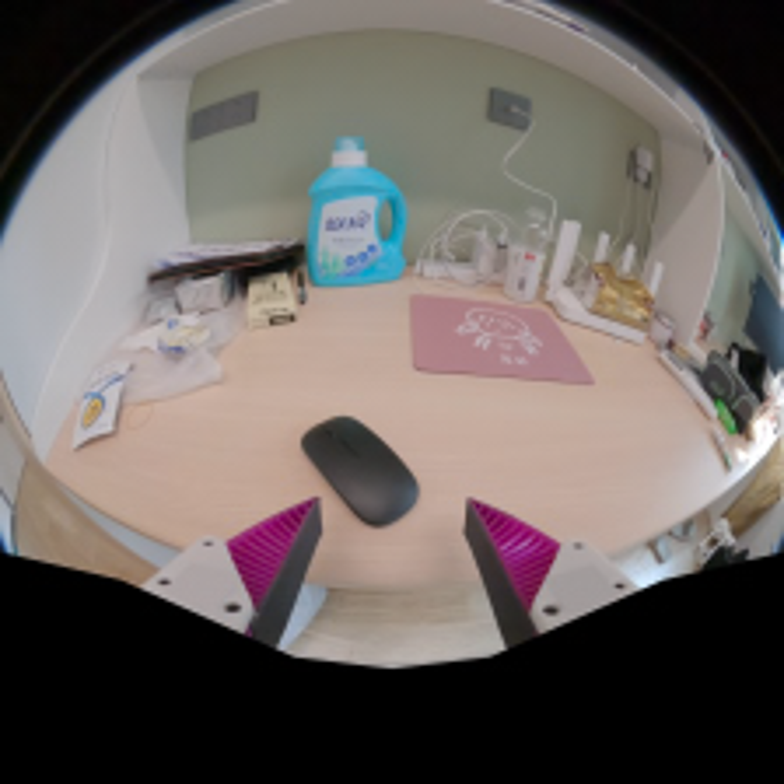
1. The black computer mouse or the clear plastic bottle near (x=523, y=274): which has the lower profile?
The black computer mouse.
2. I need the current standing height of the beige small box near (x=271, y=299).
3.4cm.
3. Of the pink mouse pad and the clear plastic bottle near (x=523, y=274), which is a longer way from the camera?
The clear plastic bottle.
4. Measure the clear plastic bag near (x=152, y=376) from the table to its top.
2.1cm.
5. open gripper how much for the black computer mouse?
5.3cm.
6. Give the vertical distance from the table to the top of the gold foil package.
11.0cm.
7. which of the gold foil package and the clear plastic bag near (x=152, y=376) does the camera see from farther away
The gold foil package.
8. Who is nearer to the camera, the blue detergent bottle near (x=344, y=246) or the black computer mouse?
The black computer mouse.
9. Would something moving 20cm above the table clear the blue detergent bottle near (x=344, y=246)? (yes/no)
No.
